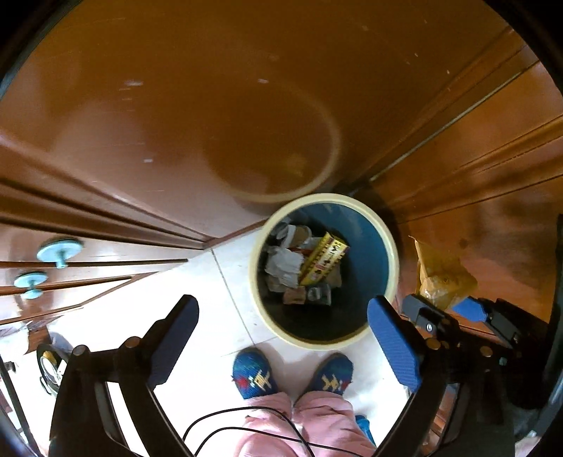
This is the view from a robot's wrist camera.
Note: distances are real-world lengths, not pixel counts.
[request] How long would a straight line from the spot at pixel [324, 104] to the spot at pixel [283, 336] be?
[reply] 279mm
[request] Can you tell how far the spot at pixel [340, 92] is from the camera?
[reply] 88mm
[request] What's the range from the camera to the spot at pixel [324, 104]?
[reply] 97mm
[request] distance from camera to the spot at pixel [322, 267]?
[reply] 437mm
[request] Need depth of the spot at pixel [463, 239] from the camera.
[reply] 211mm
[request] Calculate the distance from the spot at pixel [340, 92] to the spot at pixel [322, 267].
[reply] 379mm
